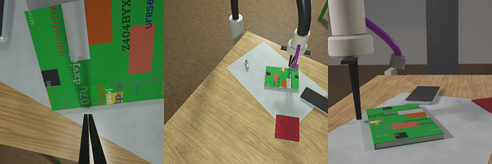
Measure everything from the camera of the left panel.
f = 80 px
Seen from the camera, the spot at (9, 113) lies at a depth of 13 cm.
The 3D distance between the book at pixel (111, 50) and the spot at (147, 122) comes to 13 cm.
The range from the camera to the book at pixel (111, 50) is 9 cm.
